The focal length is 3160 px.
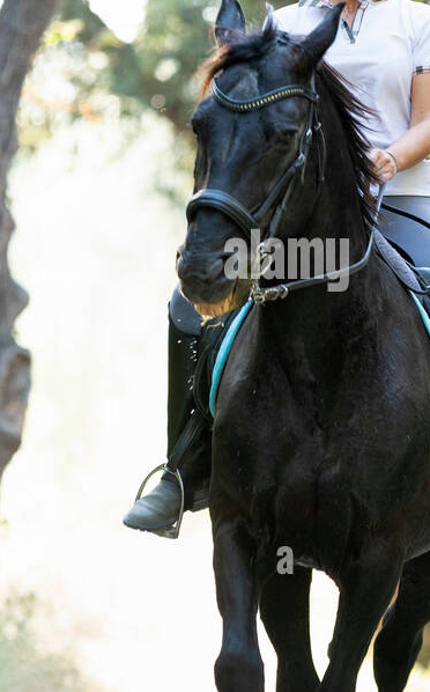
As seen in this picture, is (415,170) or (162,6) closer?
(415,170)

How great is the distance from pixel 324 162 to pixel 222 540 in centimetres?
140

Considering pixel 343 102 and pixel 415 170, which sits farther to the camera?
pixel 415 170

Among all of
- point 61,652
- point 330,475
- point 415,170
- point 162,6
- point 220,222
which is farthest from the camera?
point 162,6

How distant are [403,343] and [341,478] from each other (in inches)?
30.2

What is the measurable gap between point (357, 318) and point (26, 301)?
10.4 metres

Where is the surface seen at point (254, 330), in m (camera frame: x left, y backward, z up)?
(-0.13, -10.66, 0.05)

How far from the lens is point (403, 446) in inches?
423

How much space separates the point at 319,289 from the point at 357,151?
618 millimetres

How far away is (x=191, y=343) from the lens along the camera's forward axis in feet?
39.6

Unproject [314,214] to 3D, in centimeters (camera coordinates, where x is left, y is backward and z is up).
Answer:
(-32, -1022, 42)

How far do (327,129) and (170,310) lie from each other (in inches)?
77.8

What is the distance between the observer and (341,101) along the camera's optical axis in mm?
10493

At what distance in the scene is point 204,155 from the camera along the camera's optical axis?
30.3 feet

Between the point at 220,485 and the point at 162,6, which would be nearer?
the point at 220,485

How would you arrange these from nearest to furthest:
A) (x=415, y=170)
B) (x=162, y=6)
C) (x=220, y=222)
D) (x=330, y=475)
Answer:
1. (x=220, y=222)
2. (x=330, y=475)
3. (x=415, y=170)
4. (x=162, y=6)

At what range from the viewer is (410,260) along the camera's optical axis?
40.3 feet

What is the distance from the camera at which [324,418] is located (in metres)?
10.5

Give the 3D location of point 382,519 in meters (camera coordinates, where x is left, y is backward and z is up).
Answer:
(-0.56, -10.67, -0.58)

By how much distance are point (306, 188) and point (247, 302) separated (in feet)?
4.26

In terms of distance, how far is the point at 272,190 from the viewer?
30.6ft

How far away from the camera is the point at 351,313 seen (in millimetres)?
10562

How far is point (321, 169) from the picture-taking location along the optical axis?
33.2ft
